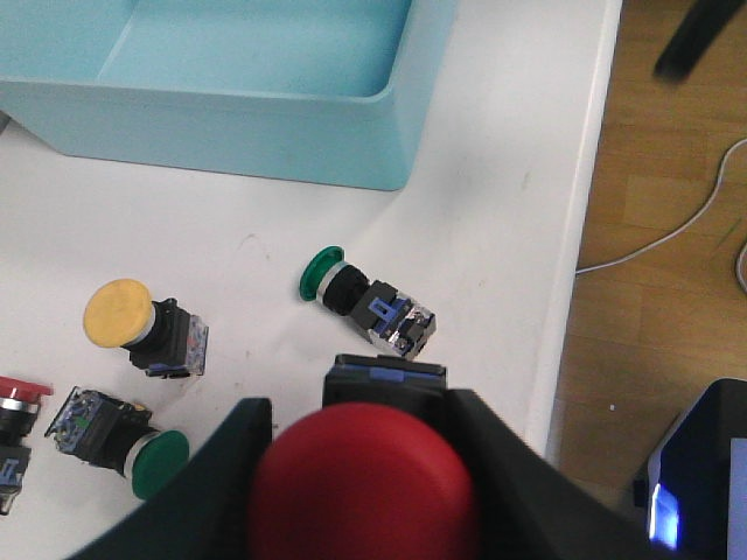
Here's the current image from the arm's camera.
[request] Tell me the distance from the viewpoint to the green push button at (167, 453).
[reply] By my estimate, the green push button at (167, 453) is 31.2 cm from the camera.
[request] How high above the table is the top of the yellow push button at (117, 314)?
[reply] The top of the yellow push button at (117, 314) is 7.5 cm above the table.
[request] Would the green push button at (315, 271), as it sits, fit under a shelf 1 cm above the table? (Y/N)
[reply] N.
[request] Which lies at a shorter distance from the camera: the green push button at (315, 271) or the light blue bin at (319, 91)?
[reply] Depth-wise, of the green push button at (315, 271) and the light blue bin at (319, 91), the nearer is the green push button.
